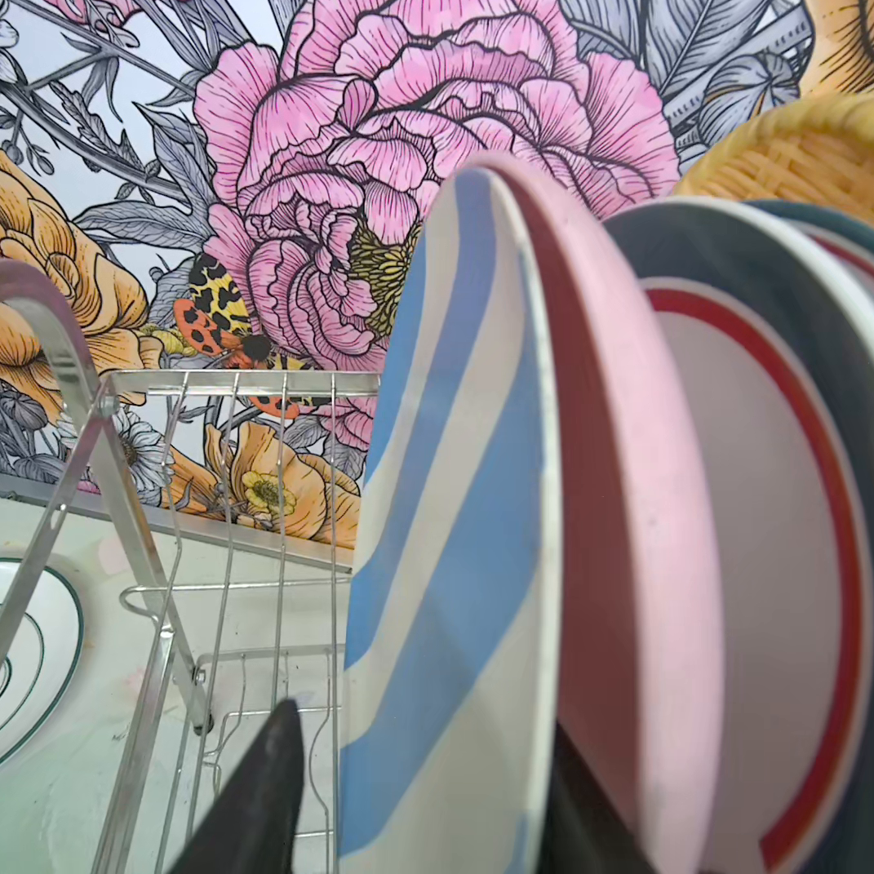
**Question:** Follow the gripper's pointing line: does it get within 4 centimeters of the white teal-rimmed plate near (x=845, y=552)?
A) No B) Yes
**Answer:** A) No

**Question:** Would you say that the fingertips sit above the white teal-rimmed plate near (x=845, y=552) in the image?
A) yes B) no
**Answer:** B) no

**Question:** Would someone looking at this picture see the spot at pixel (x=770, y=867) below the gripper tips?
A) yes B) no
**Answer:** A) yes

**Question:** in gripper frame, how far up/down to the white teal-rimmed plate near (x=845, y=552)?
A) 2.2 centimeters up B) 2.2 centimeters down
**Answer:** A) 2.2 centimeters up

